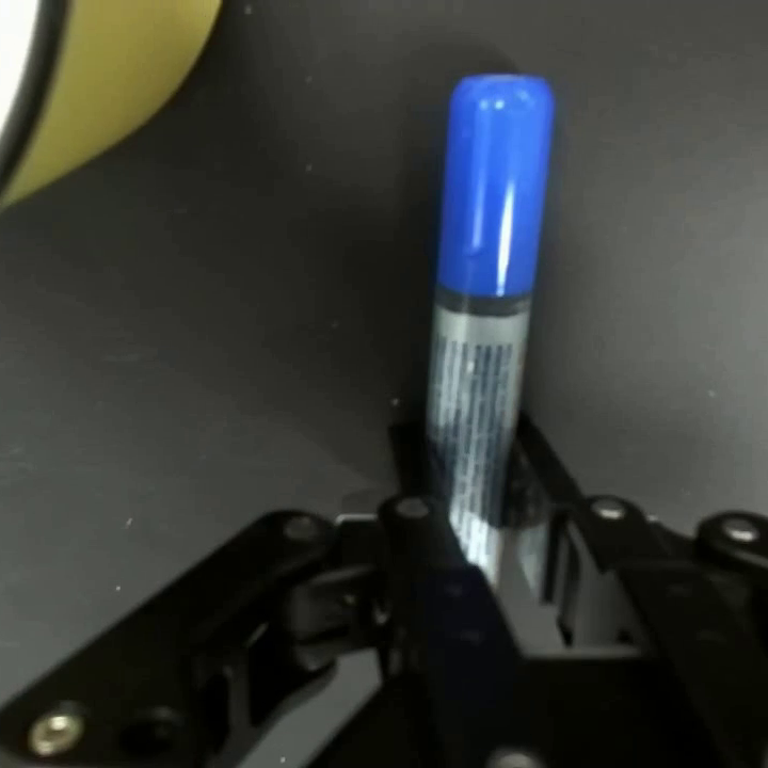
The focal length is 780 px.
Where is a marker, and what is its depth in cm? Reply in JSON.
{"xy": [502, 102], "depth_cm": 12.7}
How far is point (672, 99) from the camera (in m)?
0.14
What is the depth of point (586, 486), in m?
0.18
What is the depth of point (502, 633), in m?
0.09
